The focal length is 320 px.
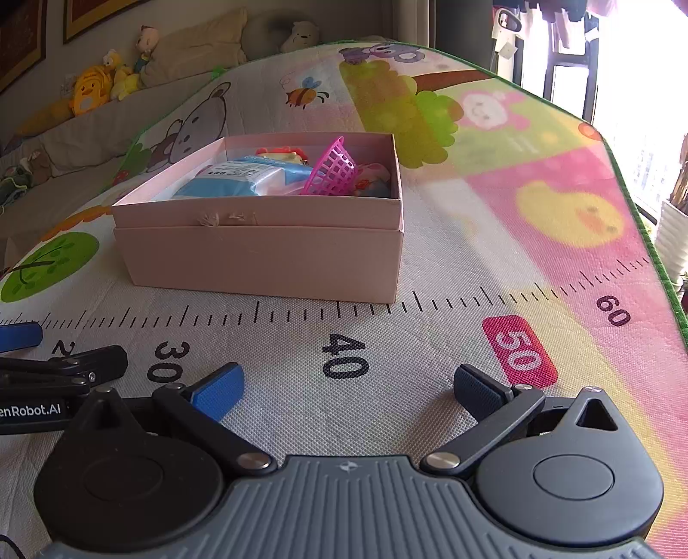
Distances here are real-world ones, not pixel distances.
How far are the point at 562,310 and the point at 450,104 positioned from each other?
14.27 inches

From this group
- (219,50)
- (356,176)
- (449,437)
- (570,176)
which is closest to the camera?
(449,437)

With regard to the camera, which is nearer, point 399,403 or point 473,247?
point 399,403

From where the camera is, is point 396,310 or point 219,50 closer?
point 396,310

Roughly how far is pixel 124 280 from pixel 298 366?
17.9cm

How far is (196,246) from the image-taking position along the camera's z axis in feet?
0.594

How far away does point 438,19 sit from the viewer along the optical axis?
66.7cm

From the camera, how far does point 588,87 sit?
1645 mm

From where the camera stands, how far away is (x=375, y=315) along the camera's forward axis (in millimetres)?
189

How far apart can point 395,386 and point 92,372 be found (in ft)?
0.519

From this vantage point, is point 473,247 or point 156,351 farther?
point 473,247

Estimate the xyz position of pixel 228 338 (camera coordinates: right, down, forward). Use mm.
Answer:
(-69, 29, 174)

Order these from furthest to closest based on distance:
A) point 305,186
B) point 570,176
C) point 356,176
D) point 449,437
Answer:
point 570,176
point 356,176
point 305,186
point 449,437

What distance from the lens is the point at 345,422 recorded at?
135 mm

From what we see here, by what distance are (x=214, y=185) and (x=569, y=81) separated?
3.204m

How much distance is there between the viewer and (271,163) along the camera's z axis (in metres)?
0.237

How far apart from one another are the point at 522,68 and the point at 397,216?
3.802m

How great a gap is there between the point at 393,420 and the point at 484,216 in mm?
233

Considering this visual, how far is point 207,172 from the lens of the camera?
0.211m

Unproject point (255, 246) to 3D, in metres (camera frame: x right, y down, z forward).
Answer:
(-0.052, -0.024, 0.174)

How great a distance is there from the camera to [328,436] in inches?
5.09

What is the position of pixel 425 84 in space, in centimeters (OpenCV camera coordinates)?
(12.1, -32.3, 42.1)

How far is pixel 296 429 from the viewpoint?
13.2 centimetres
